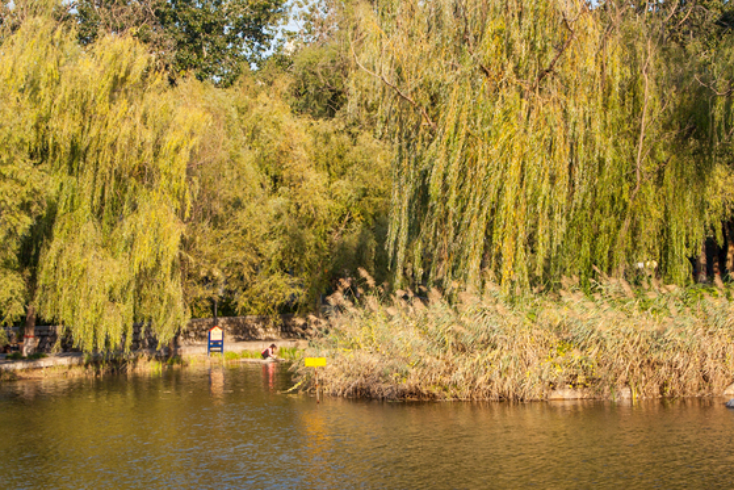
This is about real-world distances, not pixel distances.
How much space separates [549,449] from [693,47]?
746 inches

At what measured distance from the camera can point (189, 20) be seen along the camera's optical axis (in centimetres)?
5688

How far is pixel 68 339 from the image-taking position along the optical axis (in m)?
37.4

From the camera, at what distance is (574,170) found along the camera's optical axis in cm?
2693

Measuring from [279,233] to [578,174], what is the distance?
15351 mm

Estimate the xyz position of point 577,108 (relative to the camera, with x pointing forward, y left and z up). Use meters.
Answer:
(26.63, -5.31, 3.48)

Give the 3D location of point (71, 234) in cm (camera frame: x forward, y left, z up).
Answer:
(3123, 902, 31)

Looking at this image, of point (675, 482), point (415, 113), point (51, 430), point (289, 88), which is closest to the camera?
point (675, 482)

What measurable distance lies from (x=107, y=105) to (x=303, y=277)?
11.5 m

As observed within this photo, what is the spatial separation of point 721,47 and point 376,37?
1289 centimetres

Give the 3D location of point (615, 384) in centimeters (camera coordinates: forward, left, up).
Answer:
(2546, -589, -330)

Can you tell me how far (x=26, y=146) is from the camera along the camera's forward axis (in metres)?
31.0

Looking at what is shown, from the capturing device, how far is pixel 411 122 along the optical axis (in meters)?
28.1

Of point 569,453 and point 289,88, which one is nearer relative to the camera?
point 569,453

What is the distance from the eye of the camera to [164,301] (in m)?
32.5

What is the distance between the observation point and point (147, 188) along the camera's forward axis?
32862 mm

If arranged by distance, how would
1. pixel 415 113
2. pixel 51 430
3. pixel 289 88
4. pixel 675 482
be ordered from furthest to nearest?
pixel 289 88
pixel 415 113
pixel 51 430
pixel 675 482

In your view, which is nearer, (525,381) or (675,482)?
(675,482)

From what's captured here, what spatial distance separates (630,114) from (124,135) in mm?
15145

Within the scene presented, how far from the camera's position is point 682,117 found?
30.5 metres

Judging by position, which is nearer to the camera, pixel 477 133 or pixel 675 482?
pixel 675 482

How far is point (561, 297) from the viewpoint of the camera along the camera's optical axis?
26.7m

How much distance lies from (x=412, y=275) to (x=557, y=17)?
27.2ft
